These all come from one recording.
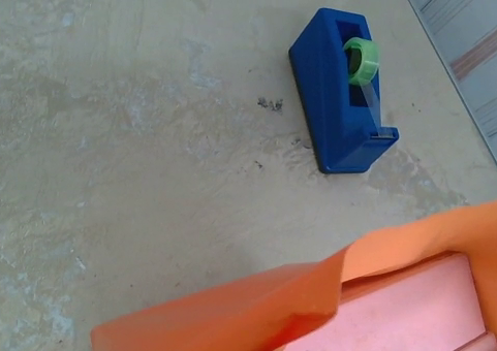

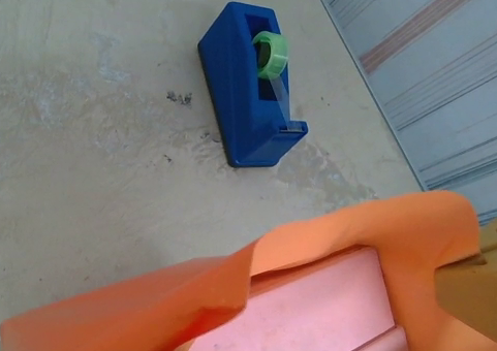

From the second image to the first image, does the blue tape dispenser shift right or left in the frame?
Right.
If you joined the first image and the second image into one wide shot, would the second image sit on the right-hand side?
Yes.
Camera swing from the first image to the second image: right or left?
Right.
